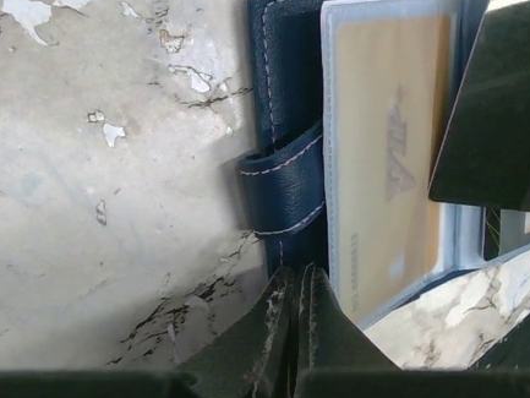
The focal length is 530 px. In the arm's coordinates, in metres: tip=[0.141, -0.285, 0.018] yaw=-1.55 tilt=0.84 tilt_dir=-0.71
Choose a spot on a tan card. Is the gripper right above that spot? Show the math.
Tan card: at (392, 49)
Going straight down, the gripper lands at: (287, 271)
Offset right in the image ≈ 0.026 m
Offset up in the image ≈ 0.061 m
Image right, in the arm's axes = (cos(yaw), sin(yaw)) = (cos(-1.55), sin(-1.55)) = (0.021, -1.000)
Image up, in the arm's axes = (-sin(yaw), cos(yaw)) = (1.000, 0.021)
Move = offset right × image right + offset up × image up = 0.026 × (0.021, -1.000) + 0.061 × (1.000, 0.021) = (0.062, -0.025) m
Goal = tip + move = (0.141, -0.285) + (0.062, -0.025) = (0.203, -0.310) m
Length of the move = √(0.062² + (-0.025)²) = 0.067 m
Lined up (within 0.02 m)? 0.067 ≥ 0.02, so no
